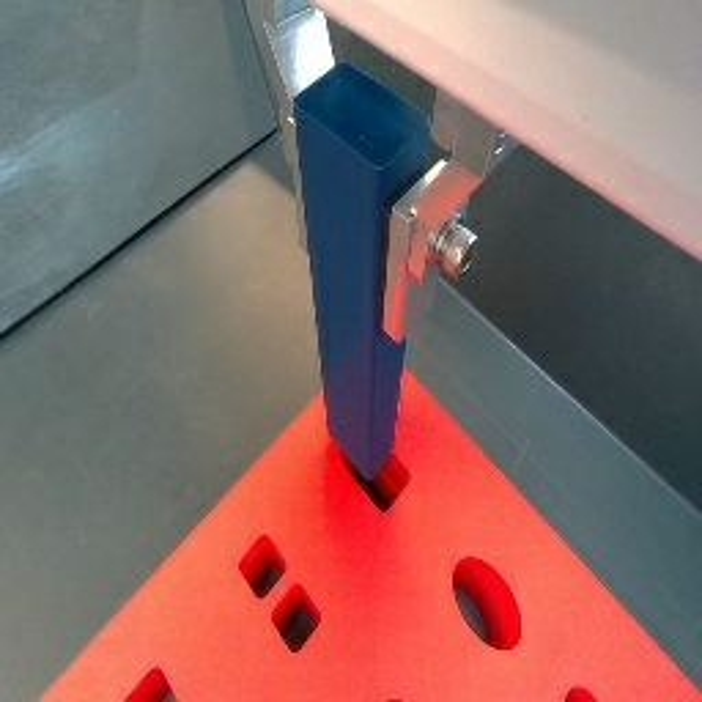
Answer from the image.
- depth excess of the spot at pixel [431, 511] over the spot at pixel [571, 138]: 16.1 centimetres
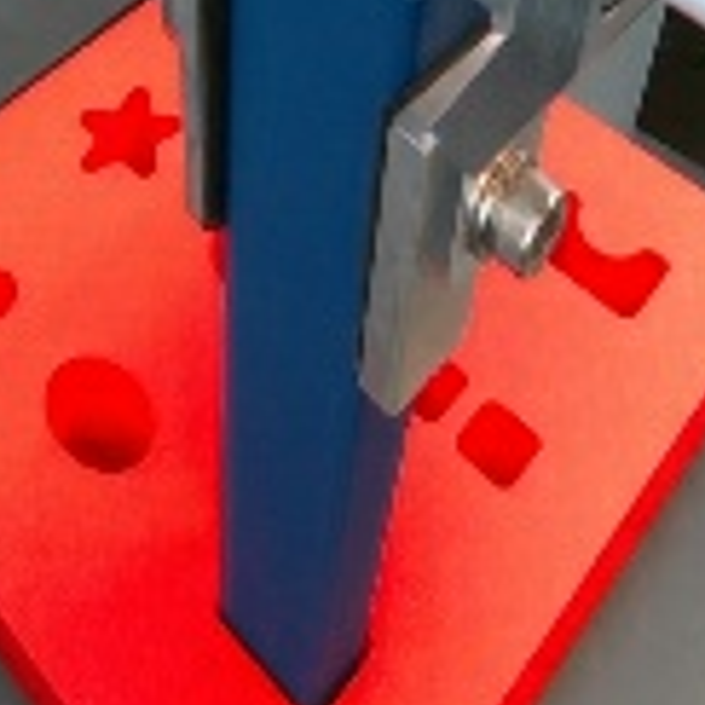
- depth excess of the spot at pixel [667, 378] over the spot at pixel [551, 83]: 15.5 centimetres
